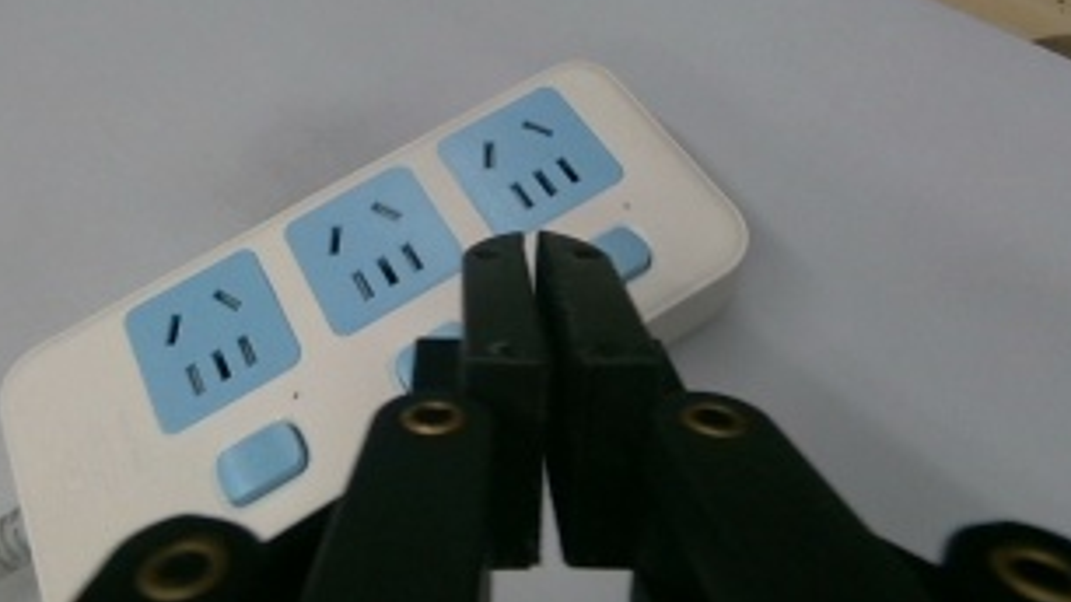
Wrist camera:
the blue button at (264,460) z distance from camera (centimetres) = 15.4
width of the blue button at (264,460) (centimetres) = 1.2
the blue button at (264,460) overall length (centimetres) = 1.7
the power strip at (190,407) camera range (centimetres) = 16.3
